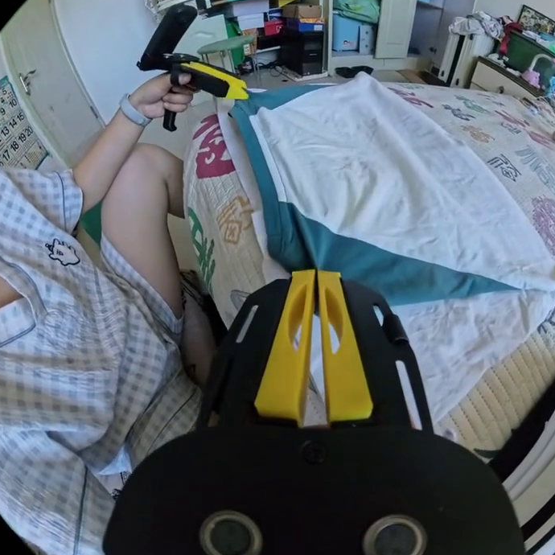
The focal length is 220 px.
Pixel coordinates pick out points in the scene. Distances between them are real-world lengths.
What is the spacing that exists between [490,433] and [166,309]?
0.611m

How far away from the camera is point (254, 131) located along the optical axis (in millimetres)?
290

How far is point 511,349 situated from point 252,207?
1.102ft

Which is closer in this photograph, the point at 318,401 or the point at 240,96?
the point at 318,401

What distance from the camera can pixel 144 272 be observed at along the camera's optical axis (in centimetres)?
45.9

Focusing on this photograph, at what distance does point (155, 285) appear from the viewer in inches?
19.10

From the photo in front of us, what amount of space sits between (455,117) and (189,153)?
564 millimetres

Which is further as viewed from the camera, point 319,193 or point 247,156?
point 247,156

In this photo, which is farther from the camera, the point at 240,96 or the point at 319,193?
the point at 240,96

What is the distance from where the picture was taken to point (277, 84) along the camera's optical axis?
1520 millimetres

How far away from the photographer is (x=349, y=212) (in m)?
0.227

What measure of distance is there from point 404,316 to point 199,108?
6.846 feet

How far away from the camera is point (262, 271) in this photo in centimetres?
23.1

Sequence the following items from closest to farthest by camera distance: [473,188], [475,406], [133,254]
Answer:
[475,406] → [473,188] → [133,254]

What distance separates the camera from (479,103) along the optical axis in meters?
0.372

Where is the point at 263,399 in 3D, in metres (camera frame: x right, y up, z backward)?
(-0.005, -0.036, -0.062)

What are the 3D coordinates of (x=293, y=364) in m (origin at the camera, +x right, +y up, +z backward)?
(0.005, -0.029, -0.071)

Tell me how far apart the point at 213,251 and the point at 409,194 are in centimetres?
26.1

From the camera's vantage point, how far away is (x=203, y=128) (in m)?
0.346

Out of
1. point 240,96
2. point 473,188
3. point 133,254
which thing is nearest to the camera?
point 473,188

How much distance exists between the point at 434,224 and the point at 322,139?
19.2 centimetres

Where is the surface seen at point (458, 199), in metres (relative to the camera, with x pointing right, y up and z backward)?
(0.230, 0.104, -0.218)

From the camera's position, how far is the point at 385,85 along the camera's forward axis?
39.7cm
